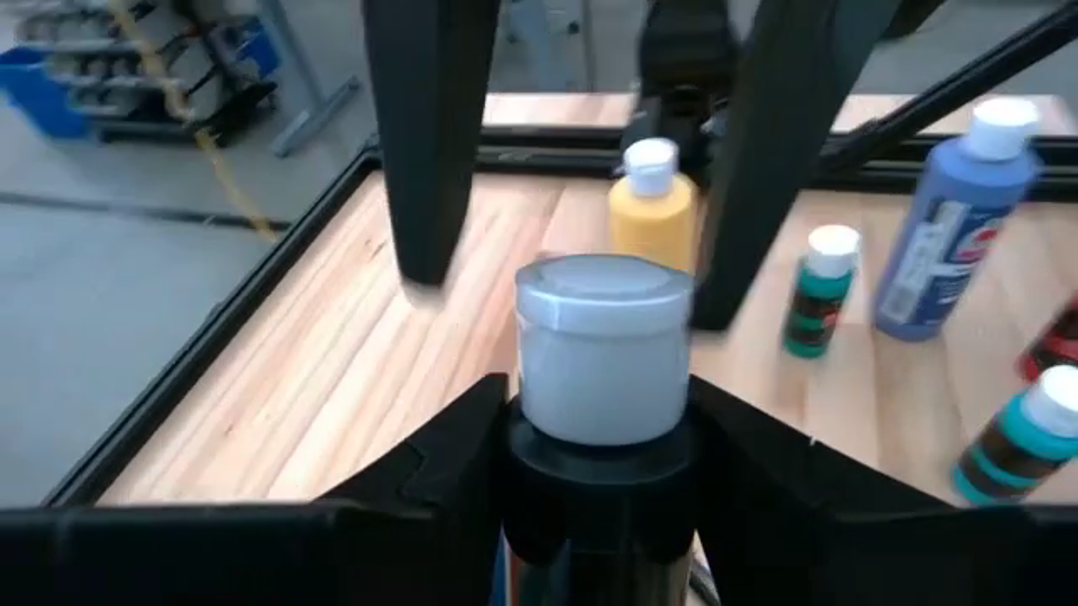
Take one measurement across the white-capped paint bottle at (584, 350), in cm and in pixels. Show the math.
True size: about 2.4 cm
Edges: (517, 350), (688, 350)
Size in the image = 688 - 517 = 171 px
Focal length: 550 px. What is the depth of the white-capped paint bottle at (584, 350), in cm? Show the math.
Depth = focal length * true size / size in the image = 550 * 2.4 / 171 = 7.7 cm
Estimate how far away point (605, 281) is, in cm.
7.7
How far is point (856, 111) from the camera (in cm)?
58.2
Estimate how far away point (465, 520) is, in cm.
7.1
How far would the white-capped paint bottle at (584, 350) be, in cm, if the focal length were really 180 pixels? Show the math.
Depth = focal length * true size / size in the image = 180 * 2.4 / 171 = 2.5 cm
